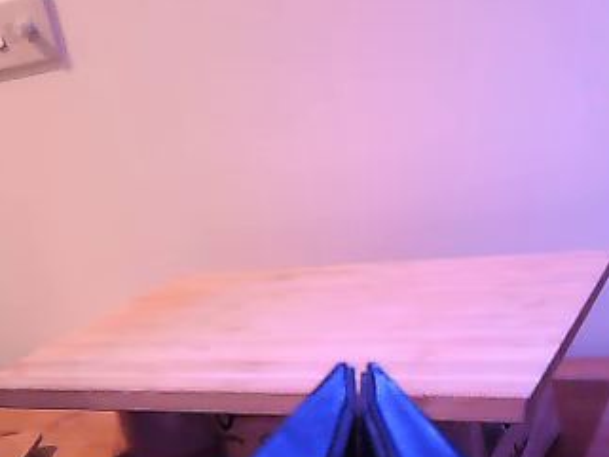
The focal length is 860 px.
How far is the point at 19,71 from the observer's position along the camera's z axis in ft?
3.466

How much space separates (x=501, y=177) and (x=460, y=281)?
19.7cm

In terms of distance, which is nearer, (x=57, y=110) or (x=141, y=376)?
(x=141, y=376)

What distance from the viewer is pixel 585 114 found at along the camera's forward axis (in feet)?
2.729

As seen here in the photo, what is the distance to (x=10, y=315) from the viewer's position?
45.86 inches

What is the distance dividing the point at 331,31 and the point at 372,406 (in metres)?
0.820

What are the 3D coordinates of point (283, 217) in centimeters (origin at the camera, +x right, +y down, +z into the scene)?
(-2.4, -1.3, 98.2)

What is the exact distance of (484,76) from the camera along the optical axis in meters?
0.857

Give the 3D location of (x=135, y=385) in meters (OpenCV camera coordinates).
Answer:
(-0.124, 0.116, 0.645)

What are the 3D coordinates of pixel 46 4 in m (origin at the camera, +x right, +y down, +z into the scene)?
(-0.300, -0.262, 1.017)

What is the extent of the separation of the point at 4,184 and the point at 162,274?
23.7 cm

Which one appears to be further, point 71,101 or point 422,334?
point 71,101

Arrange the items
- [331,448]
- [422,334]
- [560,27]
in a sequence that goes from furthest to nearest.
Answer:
[560,27], [422,334], [331,448]

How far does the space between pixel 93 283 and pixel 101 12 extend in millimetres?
337

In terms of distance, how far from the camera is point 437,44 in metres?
0.866

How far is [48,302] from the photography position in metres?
1.136

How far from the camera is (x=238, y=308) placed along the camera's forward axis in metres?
0.788

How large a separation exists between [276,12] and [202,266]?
316mm

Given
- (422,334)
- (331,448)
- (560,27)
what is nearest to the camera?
(331,448)

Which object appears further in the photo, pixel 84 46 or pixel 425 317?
pixel 84 46

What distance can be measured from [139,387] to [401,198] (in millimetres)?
393

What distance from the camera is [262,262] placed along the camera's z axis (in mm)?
1009

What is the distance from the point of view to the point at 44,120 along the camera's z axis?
1.061 meters
